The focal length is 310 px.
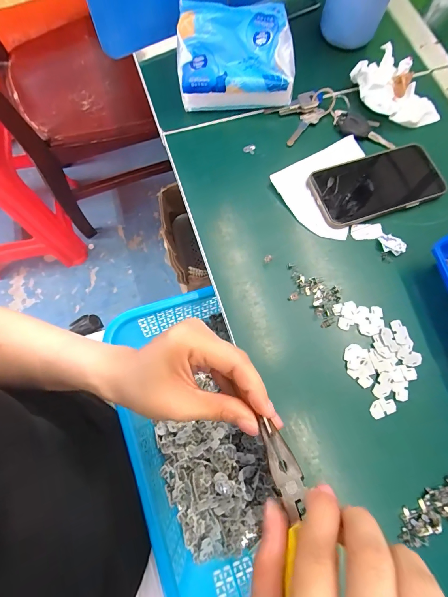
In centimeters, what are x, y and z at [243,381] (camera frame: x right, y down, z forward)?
(1.3, 5.4, 20.4)

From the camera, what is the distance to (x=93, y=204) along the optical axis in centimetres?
121.6

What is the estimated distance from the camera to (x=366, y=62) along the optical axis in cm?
41.1

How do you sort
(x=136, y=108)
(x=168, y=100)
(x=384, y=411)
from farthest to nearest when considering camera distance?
(x=136, y=108) > (x=168, y=100) > (x=384, y=411)

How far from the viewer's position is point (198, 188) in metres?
0.383

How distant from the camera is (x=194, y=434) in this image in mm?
423

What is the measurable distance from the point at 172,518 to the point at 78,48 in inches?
41.81

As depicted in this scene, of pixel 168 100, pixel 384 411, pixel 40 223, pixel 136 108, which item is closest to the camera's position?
pixel 384 411

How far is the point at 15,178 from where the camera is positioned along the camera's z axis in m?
0.802

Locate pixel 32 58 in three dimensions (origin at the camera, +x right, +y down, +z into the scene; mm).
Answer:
(-510, -642, 839)

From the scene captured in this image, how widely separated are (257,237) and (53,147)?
26.96 inches

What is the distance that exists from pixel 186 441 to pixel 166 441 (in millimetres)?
26

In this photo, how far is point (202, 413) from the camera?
209 millimetres

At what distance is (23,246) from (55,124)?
38.9 cm

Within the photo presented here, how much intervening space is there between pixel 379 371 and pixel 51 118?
90.8cm

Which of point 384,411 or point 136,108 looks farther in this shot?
point 136,108

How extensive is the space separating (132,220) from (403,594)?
1226 mm

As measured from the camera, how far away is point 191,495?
1.314 feet

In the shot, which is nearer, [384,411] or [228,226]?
[384,411]

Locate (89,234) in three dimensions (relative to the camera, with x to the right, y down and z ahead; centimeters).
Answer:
(-48.5, -22.9, 113.0)

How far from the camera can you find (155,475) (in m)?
0.397

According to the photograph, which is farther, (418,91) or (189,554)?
(418,91)

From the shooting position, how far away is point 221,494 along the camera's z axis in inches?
15.83
